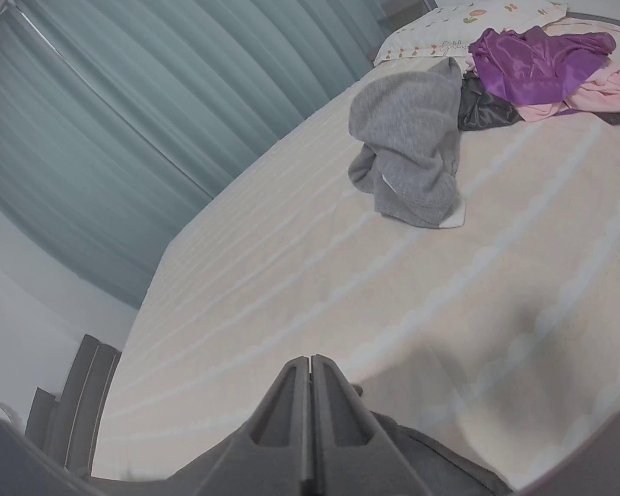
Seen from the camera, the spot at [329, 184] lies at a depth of 0.42 metres.
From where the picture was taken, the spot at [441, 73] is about 0.27 metres away.
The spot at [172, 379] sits 0.35 metres from the camera.
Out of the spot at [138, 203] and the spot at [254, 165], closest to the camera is the spot at [254, 165].
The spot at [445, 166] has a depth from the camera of 0.23 metres.
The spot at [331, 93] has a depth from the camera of 1.18 metres.
